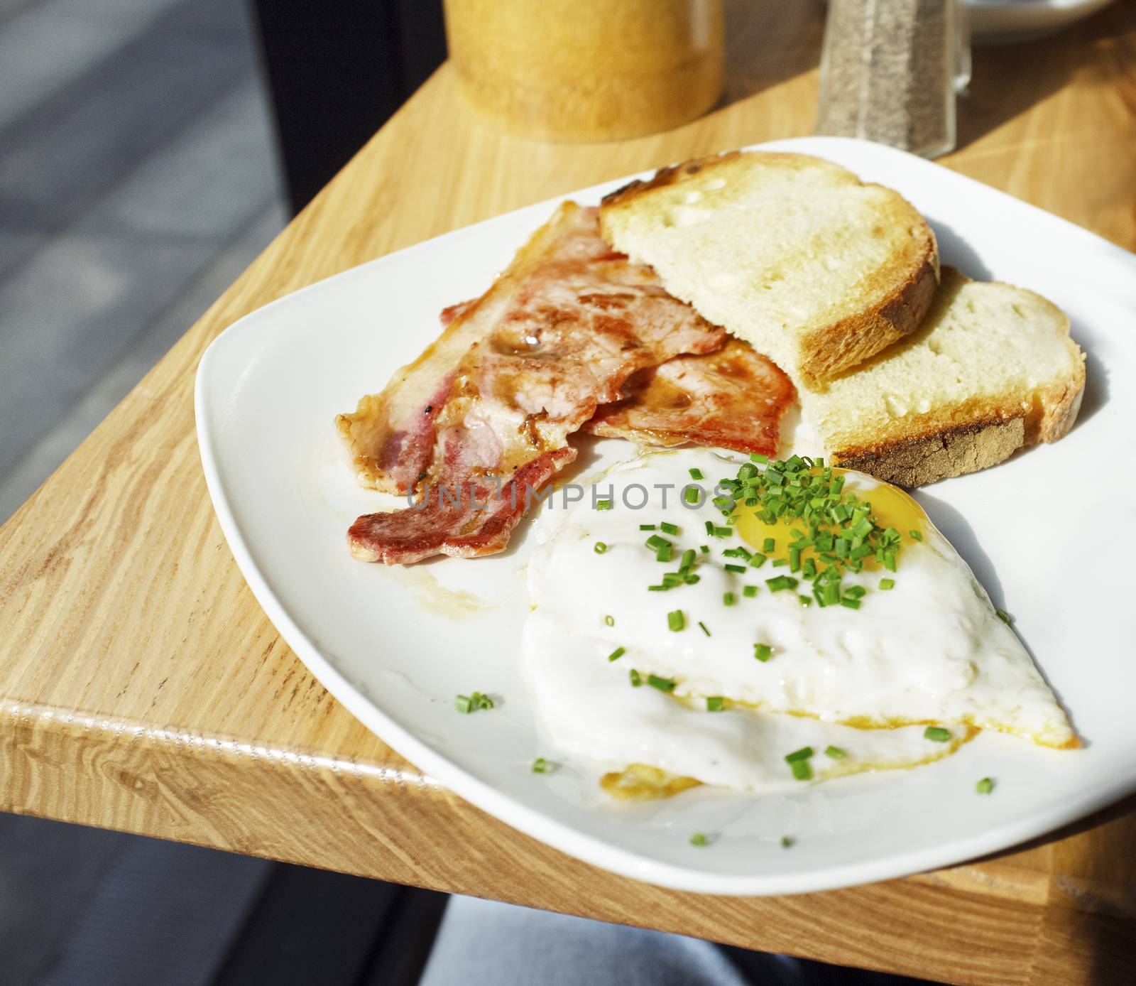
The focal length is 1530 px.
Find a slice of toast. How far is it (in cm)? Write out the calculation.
Position in the image: (784, 256)
Endpoints: (605, 199), (929, 301)
Apparent size = √((929 − 605)² + (301 − 199)²) = 340 px
Physical size ≈ 9.5 cm
Depth = focal length × physical size ÷ apparent size = 1530 × 9.5 ÷ 340 = 42.8 cm
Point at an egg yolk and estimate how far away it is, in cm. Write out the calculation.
Position in the image: (877, 499)
Endpoints: (736, 528), (920, 508)
Apparent size = √((920 − 736)² + (528 − 508)²) = 185 px
Physical size ≈ 4.2 cm
Depth = focal length × physical size ÷ apparent size = 1530 × 4.2 ÷ 185 = 34.7 cm
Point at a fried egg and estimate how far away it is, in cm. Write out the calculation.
Position in the image: (764, 640)
Endpoints: (532, 603), (1045, 685)
Apparent size = √((1045 − 532)² + (685 − 603)²) = 520 px
Physical size ≈ 11.0 cm
Depth = focal length × physical size ÷ apparent size = 1530 × 11.0 ÷ 520 = 32.4 cm
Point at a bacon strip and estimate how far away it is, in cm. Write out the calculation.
Position in the image: (524, 359)
Endpoints: (357, 464), (657, 277)
Apparent size = √((657 − 357)² + (464 − 277)²) = 354 px
Physical size ≈ 9.3 cm
Depth = focal length × physical size ÷ apparent size = 1530 × 9.3 ÷ 354 = 40.2 cm
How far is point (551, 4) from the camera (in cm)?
49.0
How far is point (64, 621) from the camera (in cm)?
35.3
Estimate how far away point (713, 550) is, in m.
0.341
